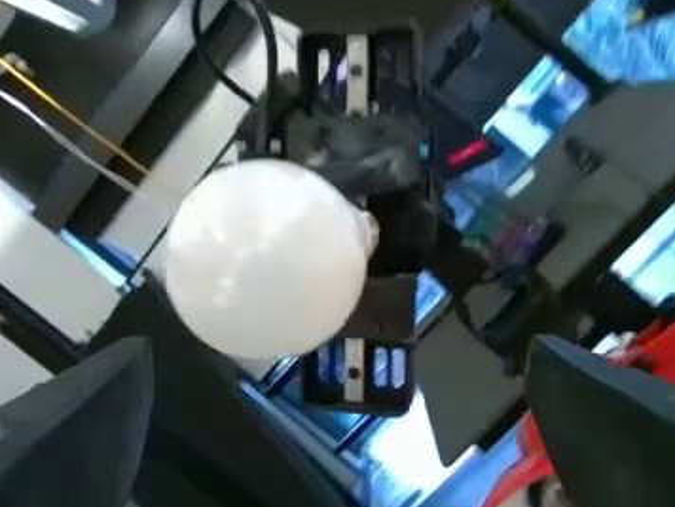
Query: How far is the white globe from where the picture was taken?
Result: 16.1 cm
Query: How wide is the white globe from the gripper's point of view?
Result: 5.6 cm
